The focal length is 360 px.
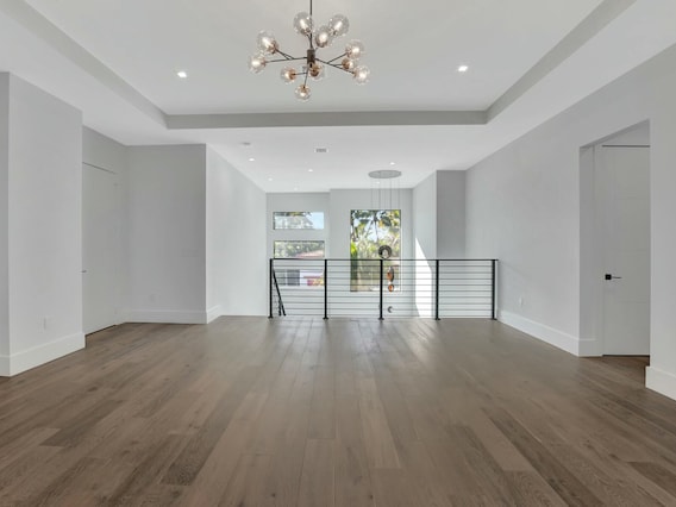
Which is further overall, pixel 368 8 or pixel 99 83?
pixel 99 83

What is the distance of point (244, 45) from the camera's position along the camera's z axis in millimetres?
3113

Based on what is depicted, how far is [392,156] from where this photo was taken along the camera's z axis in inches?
251

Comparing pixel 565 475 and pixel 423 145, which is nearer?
pixel 565 475

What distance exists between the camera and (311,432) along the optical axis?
7.29ft

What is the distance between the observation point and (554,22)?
2829 mm

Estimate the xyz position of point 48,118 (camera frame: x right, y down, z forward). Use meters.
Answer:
(-2.98, -1.39, 3.56)

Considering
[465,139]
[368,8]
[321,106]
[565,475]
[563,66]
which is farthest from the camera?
[465,139]

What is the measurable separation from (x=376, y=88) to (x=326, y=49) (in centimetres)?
91

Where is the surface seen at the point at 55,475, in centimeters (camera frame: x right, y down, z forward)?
(-142, 111, 174)

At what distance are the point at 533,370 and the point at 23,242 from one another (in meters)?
4.99

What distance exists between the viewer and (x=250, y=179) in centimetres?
839

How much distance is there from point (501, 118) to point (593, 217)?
153cm

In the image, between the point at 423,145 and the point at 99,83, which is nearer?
the point at 99,83

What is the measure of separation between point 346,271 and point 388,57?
7.25 metres

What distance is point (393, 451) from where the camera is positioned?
203 cm

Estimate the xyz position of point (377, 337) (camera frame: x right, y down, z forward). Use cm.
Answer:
(51, 110, 470)

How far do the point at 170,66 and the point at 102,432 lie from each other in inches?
126

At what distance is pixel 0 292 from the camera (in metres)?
3.08

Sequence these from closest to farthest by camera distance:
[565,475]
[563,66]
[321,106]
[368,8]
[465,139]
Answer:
1. [565,475]
2. [368,8]
3. [563,66]
4. [321,106]
5. [465,139]

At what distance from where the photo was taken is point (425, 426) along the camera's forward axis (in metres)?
2.34

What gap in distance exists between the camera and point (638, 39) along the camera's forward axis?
109 inches

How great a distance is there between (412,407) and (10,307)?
3.58 metres
